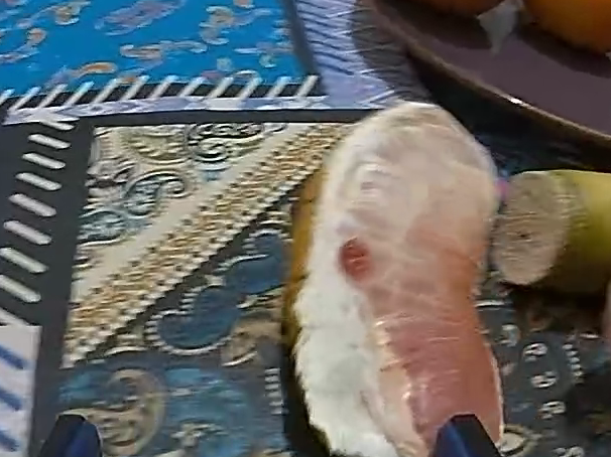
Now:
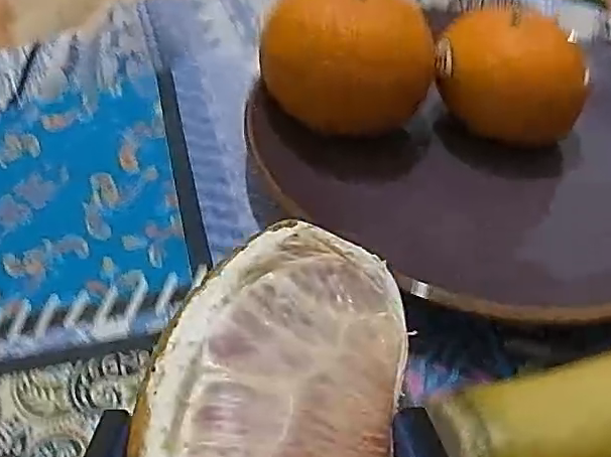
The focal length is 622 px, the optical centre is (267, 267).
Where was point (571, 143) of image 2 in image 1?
out of view
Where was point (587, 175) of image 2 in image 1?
out of view
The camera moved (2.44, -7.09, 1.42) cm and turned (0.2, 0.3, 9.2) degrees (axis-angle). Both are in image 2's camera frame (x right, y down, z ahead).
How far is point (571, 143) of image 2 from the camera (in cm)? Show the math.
Match in image 1: out of view, so can't triangulate
Estimated depth ≈ 23.4 cm
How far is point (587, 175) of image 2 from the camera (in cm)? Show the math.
Match in image 1: out of view, so can't triangulate
Estimated depth ≈ 22.1 cm
